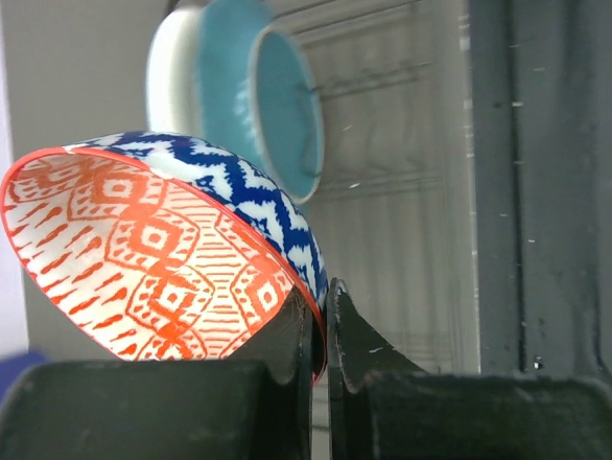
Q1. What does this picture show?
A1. A dark gripper holds the rim of a patterned bowl, orange and white inside and blue and white outside, with blurry blue and white dishes in a rack behind it.

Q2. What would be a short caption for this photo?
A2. Gripper holding a patterned bowl

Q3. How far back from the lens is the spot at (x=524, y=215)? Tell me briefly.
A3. From where the picture was taken, the spot at (x=524, y=215) is about 36.5 cm away.

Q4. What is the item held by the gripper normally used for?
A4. Holding or serving food

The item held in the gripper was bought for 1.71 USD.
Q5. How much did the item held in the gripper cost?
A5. 1.71 USD

